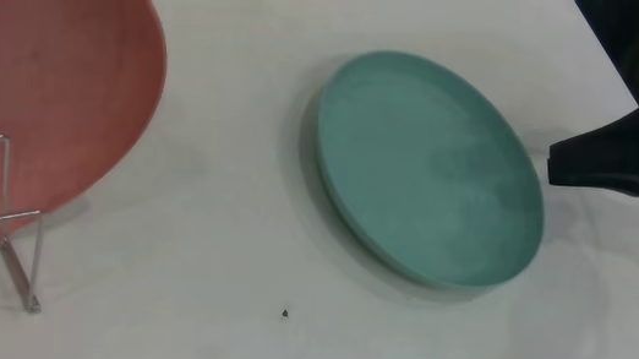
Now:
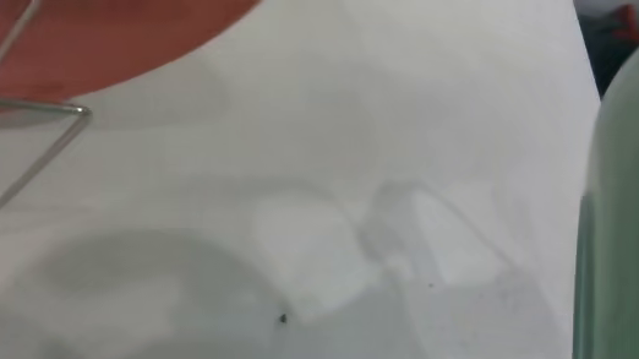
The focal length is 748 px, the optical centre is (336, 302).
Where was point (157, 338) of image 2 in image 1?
[180, 348]
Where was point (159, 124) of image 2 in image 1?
[154, 196]
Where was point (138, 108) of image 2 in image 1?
[136, 189]
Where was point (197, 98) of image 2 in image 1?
[181, 169]
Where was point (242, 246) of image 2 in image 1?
[238, 267]
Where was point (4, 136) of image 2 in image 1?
[43, 236]
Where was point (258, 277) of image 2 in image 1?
[256, 287]
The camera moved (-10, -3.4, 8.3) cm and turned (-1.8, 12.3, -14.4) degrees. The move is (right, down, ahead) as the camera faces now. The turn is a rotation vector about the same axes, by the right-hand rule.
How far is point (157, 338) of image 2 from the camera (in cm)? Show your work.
Match in image 1: (180, 348)
Lens distortion: small
Corrected for the turn = (180, 348) rotated by (1.8, -12.3, 14.4) degrees = (-1, 263)
Shift in x = -1 - 157 = -158 px
Pixels from centre = -1 - 336 = -337 px
Depth = (focal length * move right - pixels from centre * move ahead) / shift = (748 * (-10) - (-337) * 8.3) / (-158) = (-7480 - (-2797.1)) / (-158) = -4682.9 / (-158) = 29.6 cm
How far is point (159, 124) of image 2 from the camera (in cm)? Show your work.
Match in image 1: (154, 196)
Lens distortion: small
Corrected for the turn = (154, 196) rotated by (1.8, -12.3, 14.4) degrees = (11, 96)
Shift in x = 11 - 159 = -148 px
Pixels from centre = 11 - 336 = -325 px
Depth = (focal length * move right - pixels from centre * move ahead) / shift = (748 * (-10) - (-325) * 8.3) / (-148) = (-7480 - (-2697.5)) / (-148) = -4782.5 / (-148) = 32.3 cm
